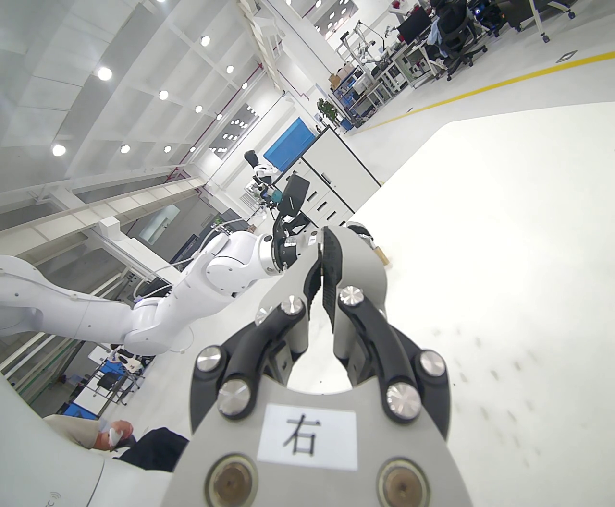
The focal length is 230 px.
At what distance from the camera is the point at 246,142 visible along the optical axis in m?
6.404

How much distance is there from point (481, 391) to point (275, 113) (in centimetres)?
730.1

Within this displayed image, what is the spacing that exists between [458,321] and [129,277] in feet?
22.365

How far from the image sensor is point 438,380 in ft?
0.239

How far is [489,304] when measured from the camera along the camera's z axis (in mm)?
227

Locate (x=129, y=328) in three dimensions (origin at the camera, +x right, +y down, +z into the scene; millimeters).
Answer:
(-369, 179, 448)

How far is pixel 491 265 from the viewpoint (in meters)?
0.251

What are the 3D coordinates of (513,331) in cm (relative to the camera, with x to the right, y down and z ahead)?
(18.3, 8.1, 19.5)

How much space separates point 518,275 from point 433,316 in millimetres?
95

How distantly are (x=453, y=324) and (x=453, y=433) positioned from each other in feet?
0.334

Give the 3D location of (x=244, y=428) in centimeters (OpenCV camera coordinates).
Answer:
(-1.8, 5.3, 6.1)

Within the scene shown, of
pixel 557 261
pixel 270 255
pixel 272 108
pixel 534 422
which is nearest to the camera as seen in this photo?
pixel 534 422

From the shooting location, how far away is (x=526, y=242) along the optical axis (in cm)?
23.6

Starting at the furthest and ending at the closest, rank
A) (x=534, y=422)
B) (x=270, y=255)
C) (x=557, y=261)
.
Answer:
1. (x=270, y=255)
2. (x=557, y=261)
3. (x=534, y=422)

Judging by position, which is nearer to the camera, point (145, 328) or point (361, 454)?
point (361, 454)

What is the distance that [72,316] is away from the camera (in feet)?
1.270

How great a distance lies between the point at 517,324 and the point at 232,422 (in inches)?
9.80

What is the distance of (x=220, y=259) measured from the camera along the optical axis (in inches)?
16.36

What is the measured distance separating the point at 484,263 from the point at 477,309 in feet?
0.196

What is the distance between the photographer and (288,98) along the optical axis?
6.368 m

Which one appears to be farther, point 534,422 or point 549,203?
point 549,203

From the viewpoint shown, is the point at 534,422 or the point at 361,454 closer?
the point at 361,454

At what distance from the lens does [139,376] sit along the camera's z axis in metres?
4.424
